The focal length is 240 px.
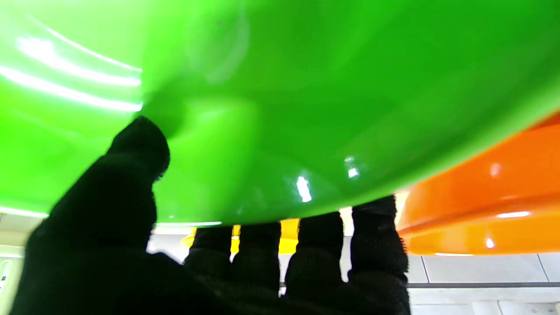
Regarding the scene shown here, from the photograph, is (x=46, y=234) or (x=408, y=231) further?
(x=408, y=231)

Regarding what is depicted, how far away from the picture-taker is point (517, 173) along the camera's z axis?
9.9cm

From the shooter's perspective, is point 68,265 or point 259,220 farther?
point 259,220

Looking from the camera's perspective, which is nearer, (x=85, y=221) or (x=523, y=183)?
(x=85, y=221)

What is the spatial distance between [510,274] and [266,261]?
629 millimetres

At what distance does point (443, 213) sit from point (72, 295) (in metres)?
0.139

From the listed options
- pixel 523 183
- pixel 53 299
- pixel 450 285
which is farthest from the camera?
pixel 450 285

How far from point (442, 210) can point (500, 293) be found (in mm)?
551

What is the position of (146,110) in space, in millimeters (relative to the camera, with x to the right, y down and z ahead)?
(-57, -25, 112)

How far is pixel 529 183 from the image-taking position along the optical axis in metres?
0.094

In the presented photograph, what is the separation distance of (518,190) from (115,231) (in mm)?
143

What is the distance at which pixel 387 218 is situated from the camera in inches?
4.25

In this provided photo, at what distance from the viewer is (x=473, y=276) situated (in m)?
0.468

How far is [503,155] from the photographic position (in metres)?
0.108

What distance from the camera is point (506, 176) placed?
0.331 feet

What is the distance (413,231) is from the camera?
12.5cm

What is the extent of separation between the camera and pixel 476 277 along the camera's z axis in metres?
0.467

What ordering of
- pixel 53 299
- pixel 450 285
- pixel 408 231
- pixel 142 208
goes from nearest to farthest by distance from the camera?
1. pixel 53 299
2. pixel 142 208
3. pixel 408 231
4. pixel 450 285

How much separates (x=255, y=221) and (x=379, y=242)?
0.055 metres

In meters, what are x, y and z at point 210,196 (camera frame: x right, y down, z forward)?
(-0.028, 0.016, 0.117)

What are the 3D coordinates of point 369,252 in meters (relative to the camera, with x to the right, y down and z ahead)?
(0.044, 0.038, 0.102)

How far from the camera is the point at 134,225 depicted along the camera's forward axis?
0.199 ft

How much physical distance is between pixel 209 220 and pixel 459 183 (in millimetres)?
124
